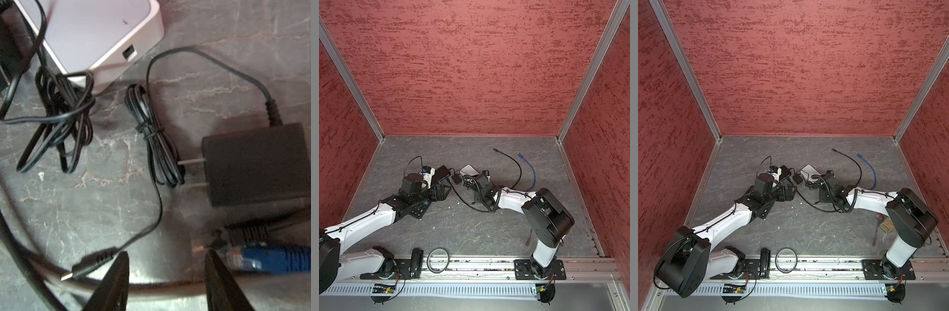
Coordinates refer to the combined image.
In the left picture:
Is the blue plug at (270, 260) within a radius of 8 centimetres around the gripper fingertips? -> yes
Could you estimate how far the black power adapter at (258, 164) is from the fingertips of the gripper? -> 6.5 centimetres.
